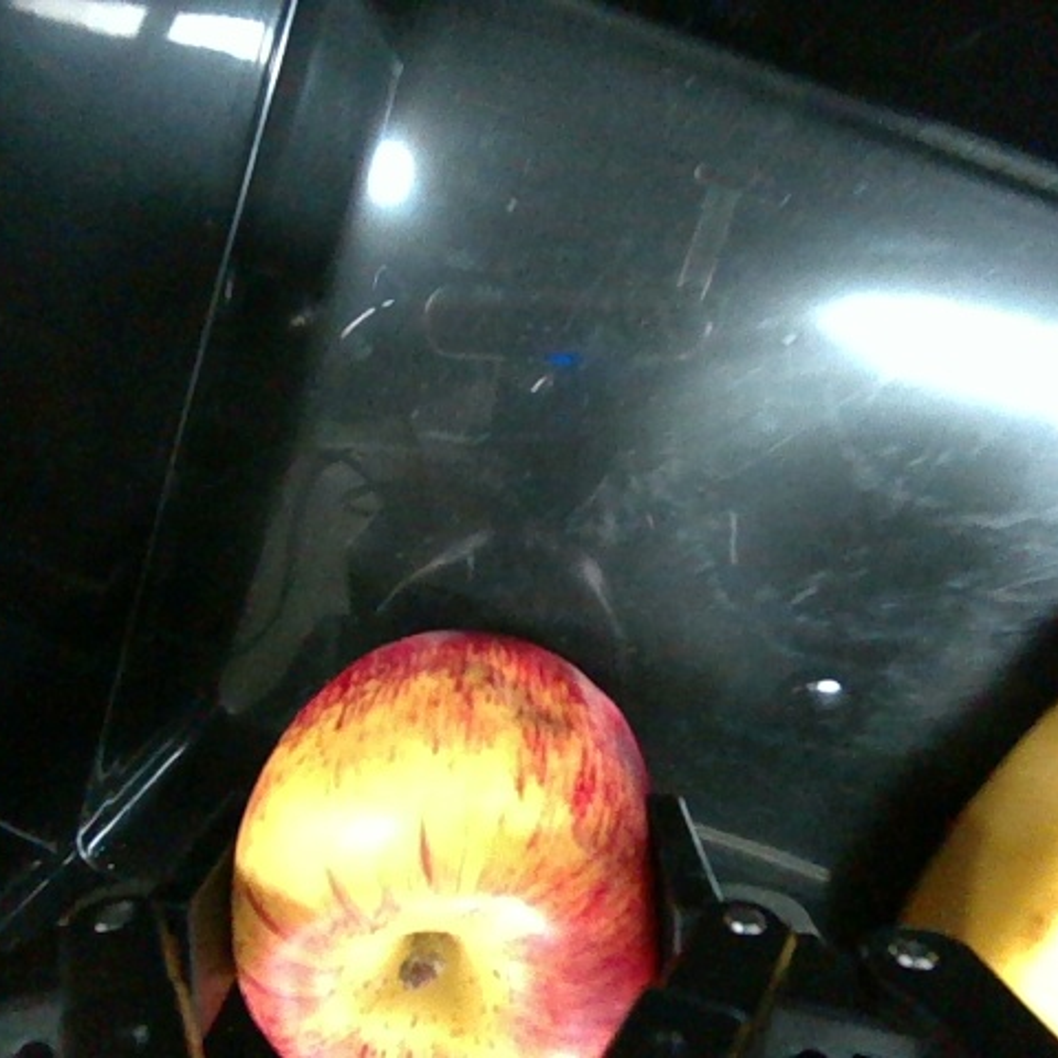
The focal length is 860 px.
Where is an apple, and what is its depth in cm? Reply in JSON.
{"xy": [444, 880], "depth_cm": 11.7}
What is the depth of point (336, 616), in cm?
19.1
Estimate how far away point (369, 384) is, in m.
0.18
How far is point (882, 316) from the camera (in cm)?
16.4
